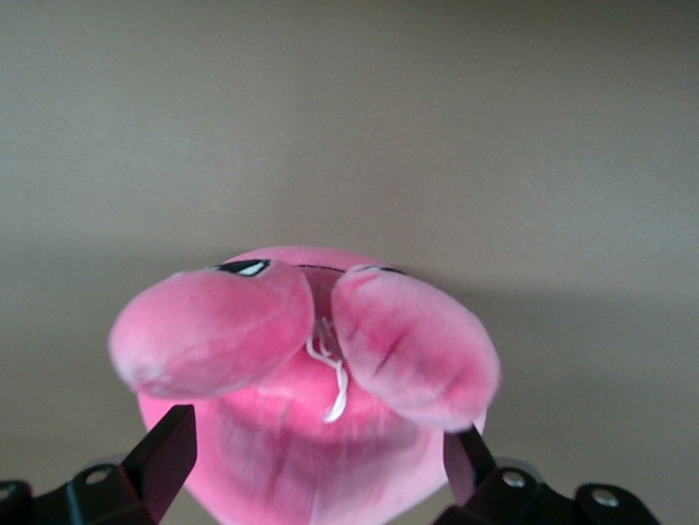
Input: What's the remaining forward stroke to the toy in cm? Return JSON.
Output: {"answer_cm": 3.0}
